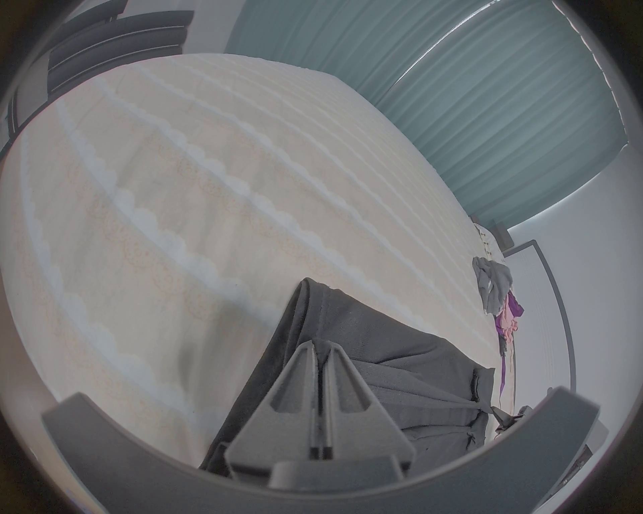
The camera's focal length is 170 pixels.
Q1. From this vantage point, how far off is point <234, 372>, in centimeters? A rough figure will do. Tell me briefly.
A1. Somewhere near 9 cm.

Q2. Let me know the depth of point <231, 331>. I need it in centimeters. A rough figure will do. Tell me briefly.
A2. Looks like 10 cm.

Q3. what is the distance from camera to point <474, 221> minus the distance to point <375, 187>
I need it in centimeters. A rough figure will do. Tell me briefly.
A3. Approximately 106 cm.

Q4. Of point <431, 277> and point <267, 119>, which is a longer way from the camera? Answer in a sentence.
A4. It's point <431, 277>.

Q5. Please tell me the depth of point <295, 98> as seen from the camera. I need it in centimeters. A rough figure will do. Answer in a sentence.
A5. Its depth is about 28 cm.

Q6. Could you work out the distance between point <431, 277> and point <267, 119>, in centimeters? A rough figure will do. Tell me briefly.
A6. Somewhere around 36 cm.

Q7. Measure the straight-line distance from point <231, 331> to point <474, 221>. I need it in centimeters. A rough figure will do. Tell me briefly.
A7. Straight line: 203 cm.

